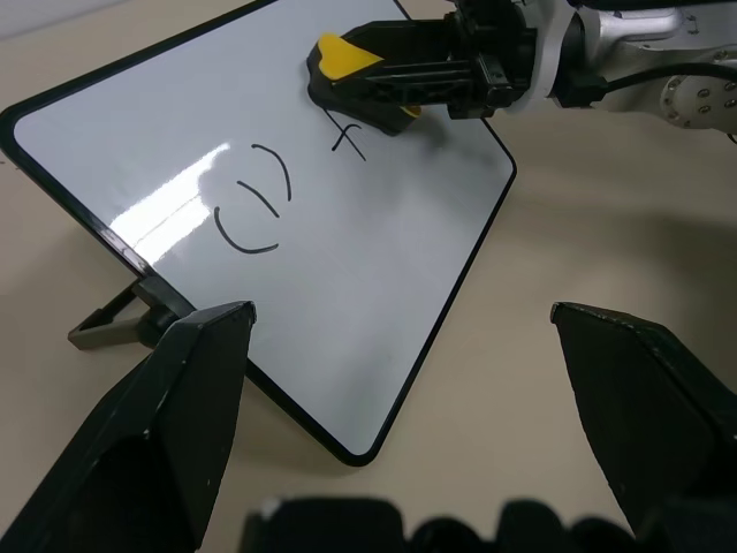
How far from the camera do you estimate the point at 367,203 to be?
25.2 cm

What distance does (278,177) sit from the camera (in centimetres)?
21.9

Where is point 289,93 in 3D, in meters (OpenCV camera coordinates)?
(-0.042, -0.097, 0.238)

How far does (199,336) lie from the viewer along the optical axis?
0.074 meters

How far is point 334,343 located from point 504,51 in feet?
0.584

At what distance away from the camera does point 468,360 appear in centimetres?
24.9

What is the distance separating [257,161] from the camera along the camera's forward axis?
214 millimetres

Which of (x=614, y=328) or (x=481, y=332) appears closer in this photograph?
(x=614, y=328)

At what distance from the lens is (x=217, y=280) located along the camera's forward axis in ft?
0.611

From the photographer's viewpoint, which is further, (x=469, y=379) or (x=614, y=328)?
(x=469, y=379)

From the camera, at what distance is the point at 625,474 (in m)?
0.078

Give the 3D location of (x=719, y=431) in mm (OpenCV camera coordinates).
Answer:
(46, 20, 60)

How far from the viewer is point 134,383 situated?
2.56 inches

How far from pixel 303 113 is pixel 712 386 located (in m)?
0.220

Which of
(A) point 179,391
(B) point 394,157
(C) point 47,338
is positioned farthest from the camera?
(B) point 394,157

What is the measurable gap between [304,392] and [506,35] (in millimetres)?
209

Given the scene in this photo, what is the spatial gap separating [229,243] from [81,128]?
68 mm

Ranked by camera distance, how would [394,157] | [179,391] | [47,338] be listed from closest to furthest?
[179,391] < [47,338] < [394,157]

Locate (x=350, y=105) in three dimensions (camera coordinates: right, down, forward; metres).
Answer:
(-0.011, -0.097, 0.255)

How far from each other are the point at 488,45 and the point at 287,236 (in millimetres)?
148

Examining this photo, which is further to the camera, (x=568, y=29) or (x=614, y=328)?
(x=568, y=29)

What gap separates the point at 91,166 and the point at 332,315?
115 millimetres

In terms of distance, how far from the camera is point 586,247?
1.027ft
